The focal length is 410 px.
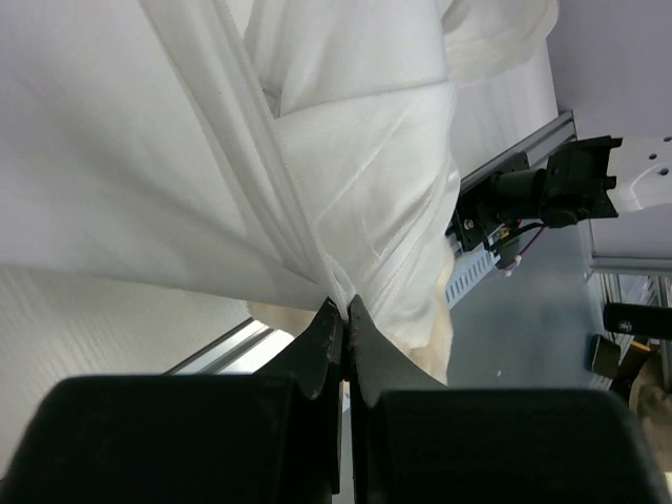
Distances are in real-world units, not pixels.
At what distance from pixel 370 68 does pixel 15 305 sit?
23.0cm

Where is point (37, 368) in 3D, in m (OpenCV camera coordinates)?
(-0.174, 0.066, 0.232)

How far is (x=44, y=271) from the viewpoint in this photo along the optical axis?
23.4 centimetres

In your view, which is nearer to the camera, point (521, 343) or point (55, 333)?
point (55, 333)

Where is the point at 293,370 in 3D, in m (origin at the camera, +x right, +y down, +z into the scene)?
(-0.010, 0.025, 0.086)

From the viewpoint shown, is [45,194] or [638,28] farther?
[638,28]

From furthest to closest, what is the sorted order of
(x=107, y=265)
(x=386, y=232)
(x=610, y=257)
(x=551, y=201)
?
(x=610, y=257) → (x=551, y=201) → (x=107, y=265) → (x=386, y=232)

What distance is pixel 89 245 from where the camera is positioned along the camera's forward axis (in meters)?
0.242

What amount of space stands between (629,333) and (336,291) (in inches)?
36.12

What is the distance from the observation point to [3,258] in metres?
0.221

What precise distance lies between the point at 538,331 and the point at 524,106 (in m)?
0.346

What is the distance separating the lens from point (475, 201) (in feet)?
1.647

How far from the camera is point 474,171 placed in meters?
0.520

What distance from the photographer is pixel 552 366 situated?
0.687 m

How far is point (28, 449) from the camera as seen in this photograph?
0.035 m

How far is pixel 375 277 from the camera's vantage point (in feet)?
0.618

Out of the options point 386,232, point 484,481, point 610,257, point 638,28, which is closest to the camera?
point 484,481

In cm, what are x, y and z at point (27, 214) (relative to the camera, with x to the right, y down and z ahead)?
(-17.5, -2.1, 22.7)

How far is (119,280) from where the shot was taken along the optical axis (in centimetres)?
25.9

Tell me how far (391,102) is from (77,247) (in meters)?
0.199

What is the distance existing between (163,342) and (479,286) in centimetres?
39.4

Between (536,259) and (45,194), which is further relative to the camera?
(536,259)

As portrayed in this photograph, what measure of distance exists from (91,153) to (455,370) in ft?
1.430
